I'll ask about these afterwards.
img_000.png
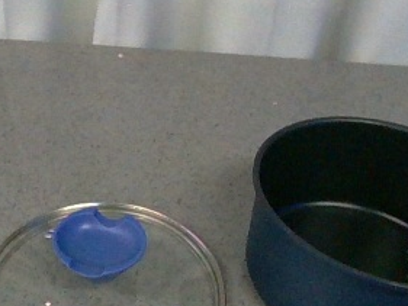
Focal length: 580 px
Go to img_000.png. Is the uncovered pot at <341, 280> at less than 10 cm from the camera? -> No.
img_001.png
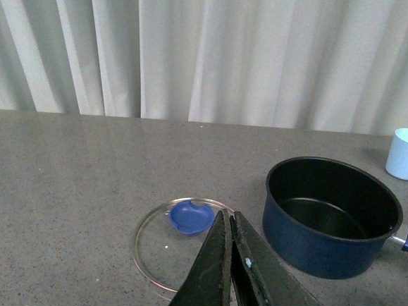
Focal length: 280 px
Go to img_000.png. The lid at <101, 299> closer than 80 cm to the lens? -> Yes.
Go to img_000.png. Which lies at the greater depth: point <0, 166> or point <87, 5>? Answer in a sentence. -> Seen from the camera, of point <0, 166> and point <87, 5> the further one is point <87, 5>.
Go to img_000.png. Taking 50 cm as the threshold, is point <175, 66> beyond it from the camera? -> Yes.
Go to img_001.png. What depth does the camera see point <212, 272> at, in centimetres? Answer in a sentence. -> Point <212, 272> lies at roughly 6.7 cm from the camera.
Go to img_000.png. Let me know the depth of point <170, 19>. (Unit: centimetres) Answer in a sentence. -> The distance from the camera to point <170, 19> comes out to 73.8 cm.
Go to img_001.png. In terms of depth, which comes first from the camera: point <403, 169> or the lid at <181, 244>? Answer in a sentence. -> Out of point <403, 169> and the lid at <181, 244>, closest to the camera is the lid at <181, 244>.
